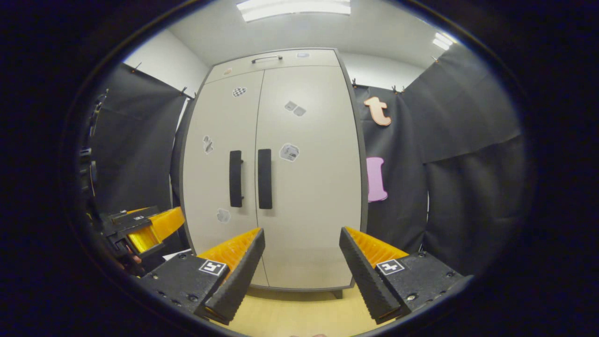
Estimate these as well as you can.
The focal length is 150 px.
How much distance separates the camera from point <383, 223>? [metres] 0.843m
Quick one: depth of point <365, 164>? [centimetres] 34.0cm
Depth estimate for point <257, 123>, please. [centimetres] 36.9cm
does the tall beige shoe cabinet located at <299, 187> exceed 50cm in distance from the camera no
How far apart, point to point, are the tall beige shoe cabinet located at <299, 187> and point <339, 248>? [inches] 8.2in
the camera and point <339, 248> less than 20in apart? yes
